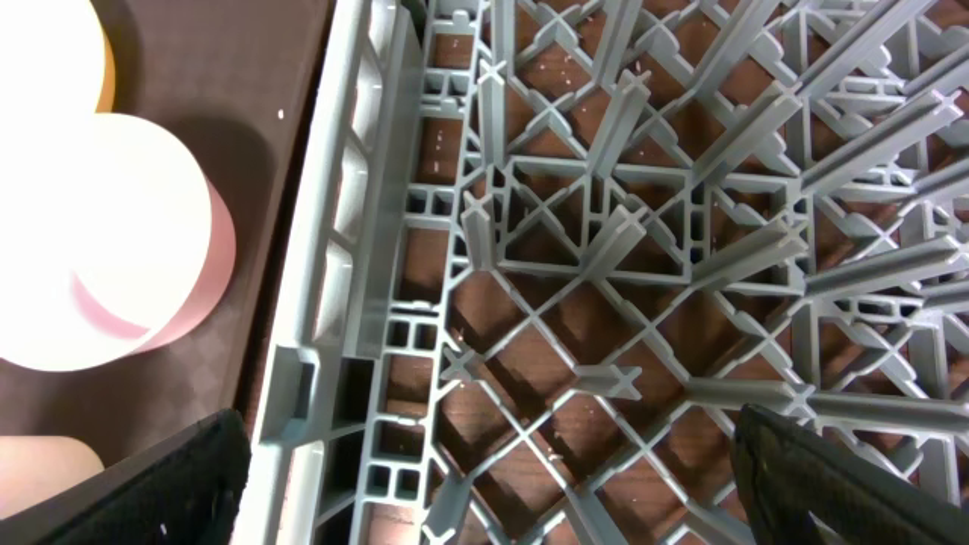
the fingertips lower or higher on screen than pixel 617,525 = higher
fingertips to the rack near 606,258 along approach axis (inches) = 4
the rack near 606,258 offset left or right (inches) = right: 2
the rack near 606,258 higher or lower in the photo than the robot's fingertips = higher
